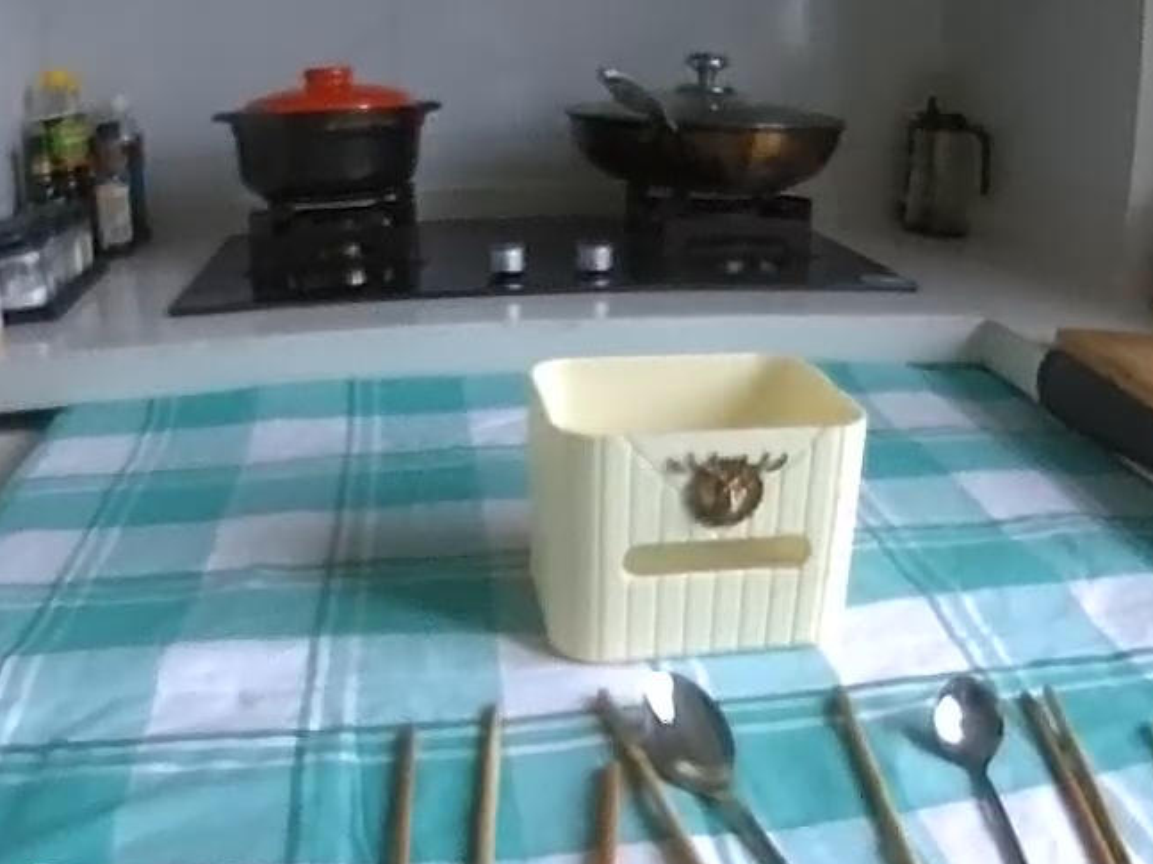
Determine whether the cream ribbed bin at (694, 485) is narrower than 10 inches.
yes
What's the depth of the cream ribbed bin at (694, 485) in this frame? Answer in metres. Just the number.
0.528
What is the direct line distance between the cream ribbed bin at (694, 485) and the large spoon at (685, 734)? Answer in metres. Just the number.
0.122
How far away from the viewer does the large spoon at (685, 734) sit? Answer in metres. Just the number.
0.488
